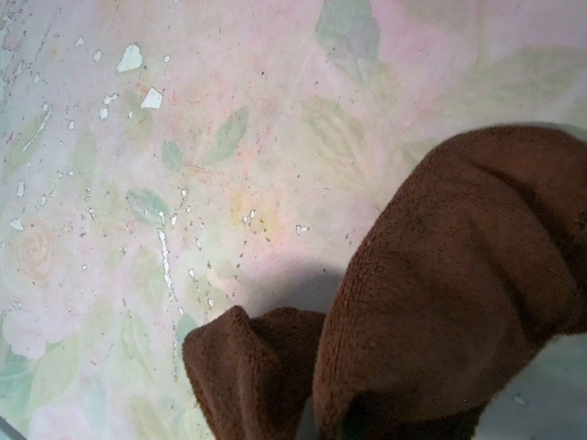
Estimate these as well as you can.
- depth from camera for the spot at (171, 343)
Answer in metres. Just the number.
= 0.191
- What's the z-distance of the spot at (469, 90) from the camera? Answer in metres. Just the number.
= 0.139
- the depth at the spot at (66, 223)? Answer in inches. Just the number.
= 9.3
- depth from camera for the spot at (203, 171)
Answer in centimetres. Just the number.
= 19.3
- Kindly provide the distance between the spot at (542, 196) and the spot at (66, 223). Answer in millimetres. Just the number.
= 275
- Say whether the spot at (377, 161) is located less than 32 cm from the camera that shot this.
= Yep
